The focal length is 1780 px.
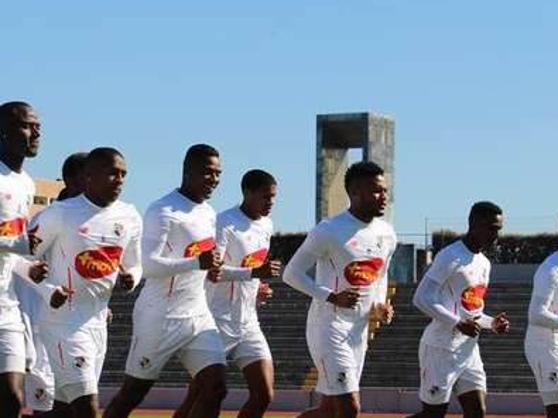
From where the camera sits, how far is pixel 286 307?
45401 millimetres

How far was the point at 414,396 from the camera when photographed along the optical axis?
33334 millimetres

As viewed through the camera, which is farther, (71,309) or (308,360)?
(308,360)

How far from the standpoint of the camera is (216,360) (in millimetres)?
12099

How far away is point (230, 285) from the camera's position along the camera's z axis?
13540mm

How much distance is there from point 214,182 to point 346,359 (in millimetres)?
1592

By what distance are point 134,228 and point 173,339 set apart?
142 centimetres

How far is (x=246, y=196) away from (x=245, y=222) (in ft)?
0.64

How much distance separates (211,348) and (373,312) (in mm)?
1140

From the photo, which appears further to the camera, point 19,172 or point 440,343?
point 440,343

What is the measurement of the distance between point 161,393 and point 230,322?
894 inches

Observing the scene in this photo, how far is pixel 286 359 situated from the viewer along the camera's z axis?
41.8 m

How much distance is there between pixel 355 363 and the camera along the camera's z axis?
11.8 meters

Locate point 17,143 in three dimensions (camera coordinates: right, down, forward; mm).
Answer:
(-1466, -368, 9982)

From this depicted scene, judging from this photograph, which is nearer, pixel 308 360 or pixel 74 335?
pixel 74 335

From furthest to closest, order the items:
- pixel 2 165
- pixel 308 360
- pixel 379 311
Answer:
pixel 308 360, pixel 379 311, pixel 2 165

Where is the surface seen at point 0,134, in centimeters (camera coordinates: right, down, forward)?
(-157, -42, 1003)

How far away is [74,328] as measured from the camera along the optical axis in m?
10.4

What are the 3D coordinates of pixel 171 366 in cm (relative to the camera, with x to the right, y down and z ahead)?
(-248, 364, 4114)

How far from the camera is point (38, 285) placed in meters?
10.5

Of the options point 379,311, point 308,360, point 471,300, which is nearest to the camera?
point 379,311

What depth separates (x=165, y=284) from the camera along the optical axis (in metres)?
12.1

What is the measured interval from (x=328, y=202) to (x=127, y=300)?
7860mm
